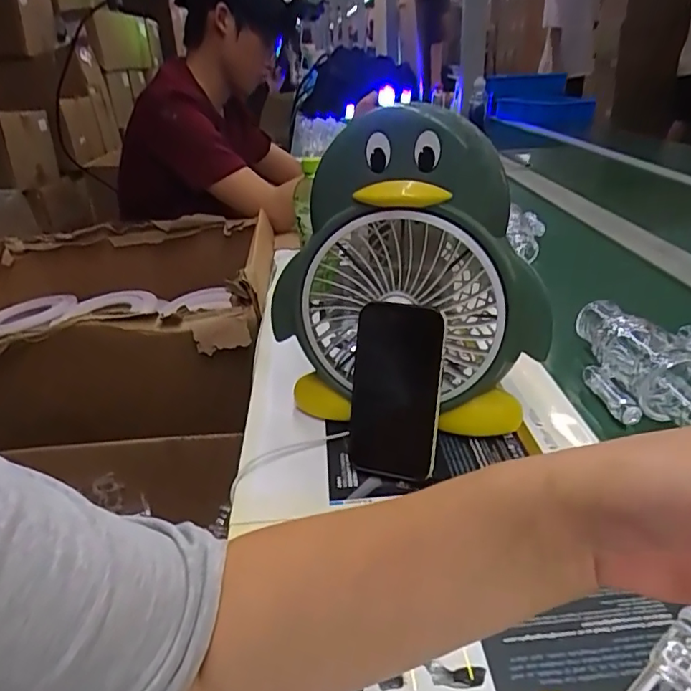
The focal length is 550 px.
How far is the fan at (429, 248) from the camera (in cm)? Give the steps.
Edges: (440, 107), (440, 430)
True size ≈ 31.5 cm
Size in pixels = 430 - 107 = 323 px
Distance from the camera = focal length · true size / size in pixels = 550 · 31.5 / 323 = 53.6 cm
